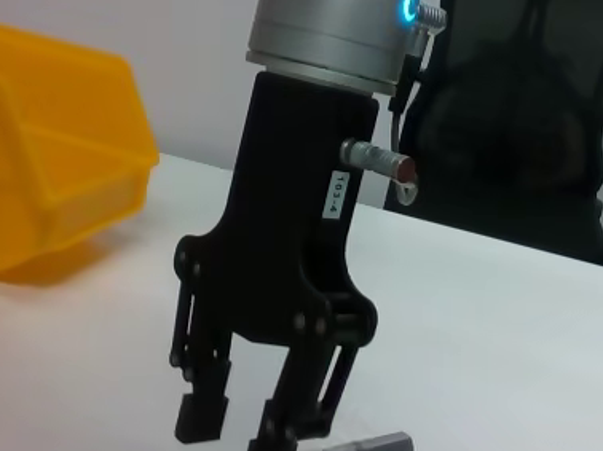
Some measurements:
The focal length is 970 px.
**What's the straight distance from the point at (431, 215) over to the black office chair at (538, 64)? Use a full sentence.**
From the point at (431, 215) to the black office chair at (538, 64) it is 20.4 in.

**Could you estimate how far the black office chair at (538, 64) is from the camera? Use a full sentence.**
Along the camera's viewing axis, the black office chair at (538, 64) is 89.5 in out.

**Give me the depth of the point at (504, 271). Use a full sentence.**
The scene depth at the point at (504, 271) is 29.7 in.

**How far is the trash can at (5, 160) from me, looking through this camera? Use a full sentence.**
From the lens, the trash can at (5, 160) is about 20.2 in away.

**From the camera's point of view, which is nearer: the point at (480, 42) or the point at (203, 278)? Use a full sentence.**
Comparing the point at (480, 42) and the point at (203, 278), the smaller distance from the camera belongs to the point at (203, 278).

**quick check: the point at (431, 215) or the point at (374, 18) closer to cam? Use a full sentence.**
Weighing the point at (431, 215) against the point at (374, 18) for camera distance, the nearer is the point at (374, 18).

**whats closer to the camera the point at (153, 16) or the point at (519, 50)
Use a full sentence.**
Between the point at (153, 16) and the point at (519, 50), the one closer to the camera is the point at (153, 16).

